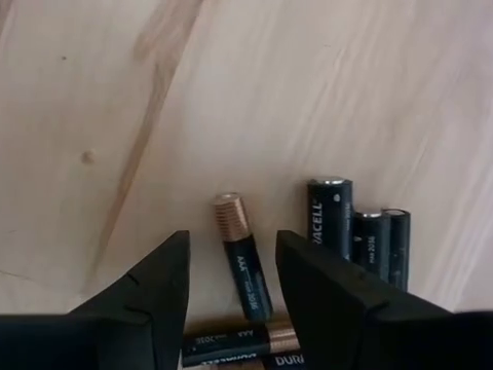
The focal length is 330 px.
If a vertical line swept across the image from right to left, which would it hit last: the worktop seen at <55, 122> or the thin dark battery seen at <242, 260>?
the worktop
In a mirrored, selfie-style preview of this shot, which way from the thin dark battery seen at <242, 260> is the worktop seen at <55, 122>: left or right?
right
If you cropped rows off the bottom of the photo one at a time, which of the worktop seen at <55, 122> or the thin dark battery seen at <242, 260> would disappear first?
the thin dark battery
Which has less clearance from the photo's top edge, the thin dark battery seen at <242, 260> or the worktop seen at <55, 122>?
the worktop
